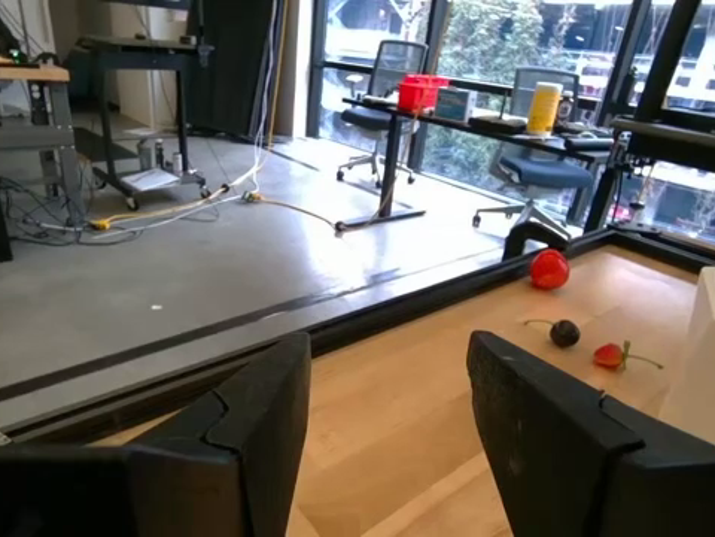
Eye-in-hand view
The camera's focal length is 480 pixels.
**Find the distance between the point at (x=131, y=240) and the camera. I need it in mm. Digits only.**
2235

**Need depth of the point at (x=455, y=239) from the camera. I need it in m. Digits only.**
2.666

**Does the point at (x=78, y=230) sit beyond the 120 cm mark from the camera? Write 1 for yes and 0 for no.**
1

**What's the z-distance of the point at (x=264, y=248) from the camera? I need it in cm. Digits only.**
232.1

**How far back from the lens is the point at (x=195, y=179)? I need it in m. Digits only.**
2.782

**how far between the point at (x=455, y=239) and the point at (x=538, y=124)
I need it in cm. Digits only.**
90.0

